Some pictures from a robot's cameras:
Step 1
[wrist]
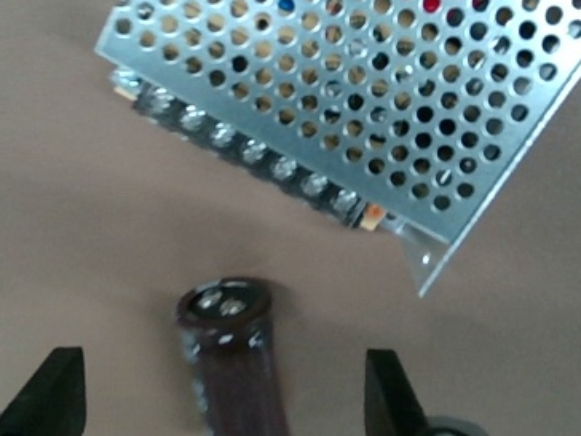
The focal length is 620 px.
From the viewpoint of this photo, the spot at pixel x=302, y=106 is 15.3 centimetres away.
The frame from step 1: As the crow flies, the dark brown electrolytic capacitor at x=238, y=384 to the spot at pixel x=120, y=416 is 5.7 centimetres.
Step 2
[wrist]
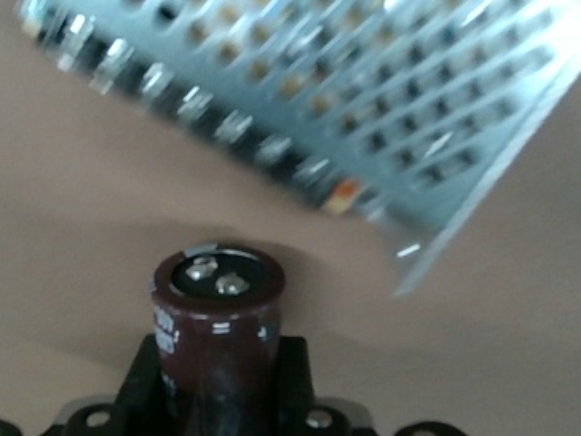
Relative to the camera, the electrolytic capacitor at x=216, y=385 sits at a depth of 13.8 centimetres.
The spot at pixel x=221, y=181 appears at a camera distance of 15.1 centimetres.
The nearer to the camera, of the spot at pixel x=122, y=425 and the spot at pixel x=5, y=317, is the spot at pixel x=122, y=425.
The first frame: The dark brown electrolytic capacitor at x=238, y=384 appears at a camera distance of 18.9 centimetres.
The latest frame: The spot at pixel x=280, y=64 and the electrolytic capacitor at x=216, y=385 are 7.0 centimetres apart.
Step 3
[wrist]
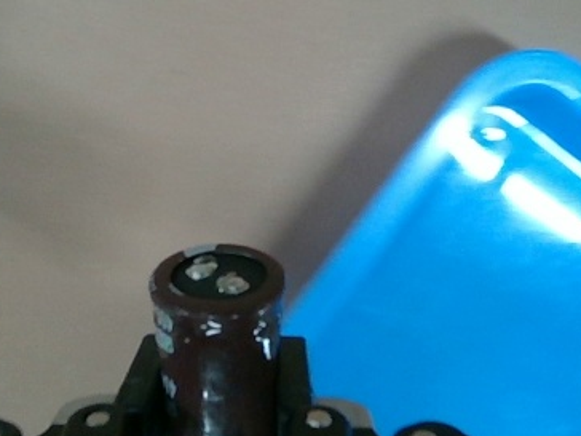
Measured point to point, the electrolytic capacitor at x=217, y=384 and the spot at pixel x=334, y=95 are 15.0 centimetres apart.
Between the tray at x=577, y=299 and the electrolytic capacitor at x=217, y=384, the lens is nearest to the electrolytic capacitor.
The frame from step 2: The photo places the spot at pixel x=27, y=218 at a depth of 15.5 centimetres.
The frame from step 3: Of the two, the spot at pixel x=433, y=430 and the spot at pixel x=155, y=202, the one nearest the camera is the spot at pixel x=433, y=430.
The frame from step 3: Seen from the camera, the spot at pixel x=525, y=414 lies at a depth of 31.0 centimetres.
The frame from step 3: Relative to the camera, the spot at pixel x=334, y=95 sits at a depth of 25.3 centimetres.
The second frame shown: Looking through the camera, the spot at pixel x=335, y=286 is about 16.3 centimetres away.
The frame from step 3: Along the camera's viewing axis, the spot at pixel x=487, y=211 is 27.6 centimetres out.
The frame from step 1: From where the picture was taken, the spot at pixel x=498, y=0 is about 13.9 centimetres away.
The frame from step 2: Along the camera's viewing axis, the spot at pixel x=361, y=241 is 15.8 centimetres out.
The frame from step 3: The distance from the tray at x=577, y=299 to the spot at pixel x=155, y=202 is 19.8 centimetres.
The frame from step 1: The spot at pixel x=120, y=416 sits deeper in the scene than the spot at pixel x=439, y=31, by 7.7 centimetres.
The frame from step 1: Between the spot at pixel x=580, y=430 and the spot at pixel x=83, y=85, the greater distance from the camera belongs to the spot at pixel x=580, y=430.
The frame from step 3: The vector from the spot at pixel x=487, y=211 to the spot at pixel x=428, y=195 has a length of 2.9 centimetres.
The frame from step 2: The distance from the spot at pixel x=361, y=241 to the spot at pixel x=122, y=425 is 7.0 centimetres.
